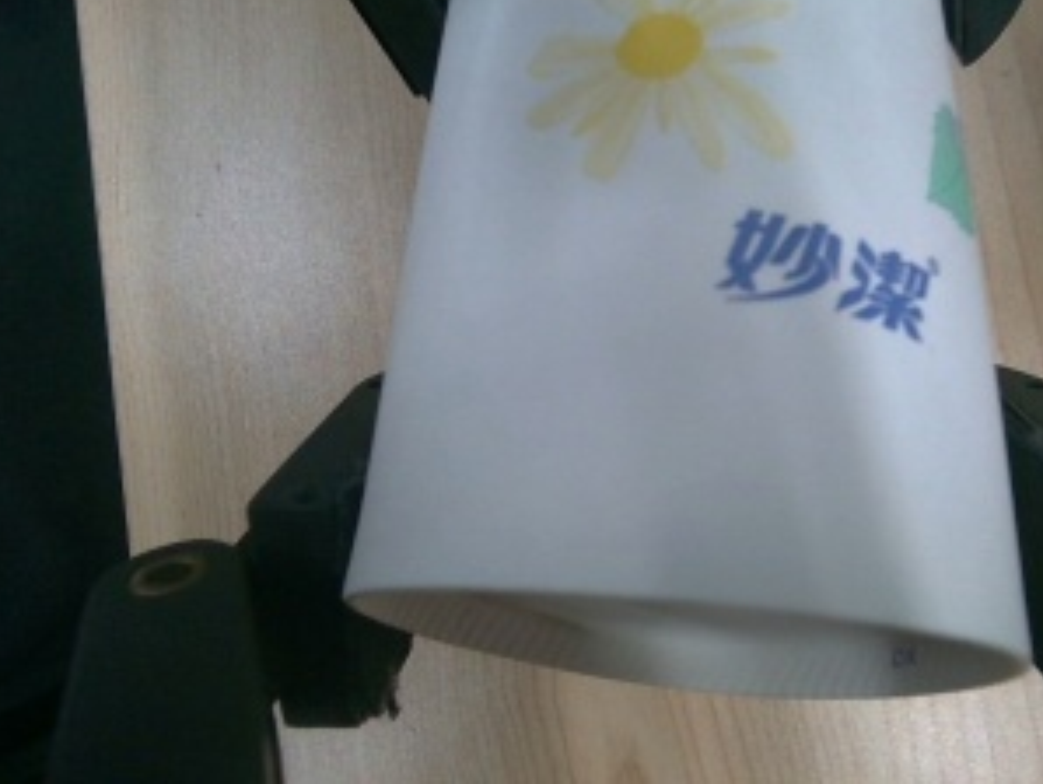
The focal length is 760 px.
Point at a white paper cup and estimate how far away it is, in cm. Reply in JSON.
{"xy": [687, 495], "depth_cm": 5.1}
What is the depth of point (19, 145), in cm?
20.5
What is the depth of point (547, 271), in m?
0.06
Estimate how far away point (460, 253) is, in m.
0.06
